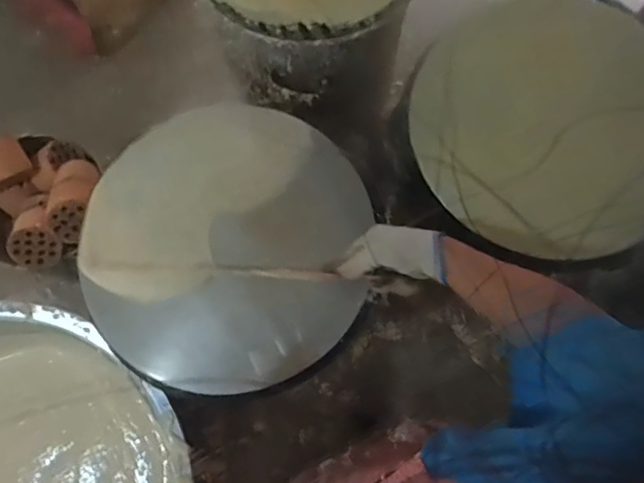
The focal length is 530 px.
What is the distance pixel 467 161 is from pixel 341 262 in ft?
2.250

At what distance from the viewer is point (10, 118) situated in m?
1.674

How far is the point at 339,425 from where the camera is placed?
4.848 feet

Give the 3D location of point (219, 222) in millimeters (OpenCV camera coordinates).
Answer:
(-132, -24, 675)

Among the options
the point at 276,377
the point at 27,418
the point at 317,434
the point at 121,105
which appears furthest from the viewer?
the point at 121,105

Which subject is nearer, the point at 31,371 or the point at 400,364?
the point at 31,371

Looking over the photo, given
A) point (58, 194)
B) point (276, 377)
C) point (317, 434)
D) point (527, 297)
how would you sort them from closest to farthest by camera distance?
1. point (527, 297)
2. point (276, 377)
3. point (58, 194)
4. point (317, 434)

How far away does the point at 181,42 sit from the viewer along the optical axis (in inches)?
63.34

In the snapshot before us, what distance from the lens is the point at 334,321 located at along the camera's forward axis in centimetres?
66.6

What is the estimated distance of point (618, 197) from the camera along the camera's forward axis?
968mm

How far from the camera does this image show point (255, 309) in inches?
26.58

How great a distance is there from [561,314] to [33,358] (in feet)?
2.681

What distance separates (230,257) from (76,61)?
1.345 m

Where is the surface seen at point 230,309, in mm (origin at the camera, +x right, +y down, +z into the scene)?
(-118, 87, 674)

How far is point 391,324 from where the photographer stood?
152.7 cm

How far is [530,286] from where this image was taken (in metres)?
0.542

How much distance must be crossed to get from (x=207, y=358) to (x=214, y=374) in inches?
0.85

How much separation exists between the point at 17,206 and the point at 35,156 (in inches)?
4.58

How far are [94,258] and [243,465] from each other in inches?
36.53

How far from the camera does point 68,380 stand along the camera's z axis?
0.883m

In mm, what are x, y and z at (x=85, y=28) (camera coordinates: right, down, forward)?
(-744, -671, 1652)

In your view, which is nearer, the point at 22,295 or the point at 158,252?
the point at 158,252

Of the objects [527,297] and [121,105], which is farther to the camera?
[121,105]
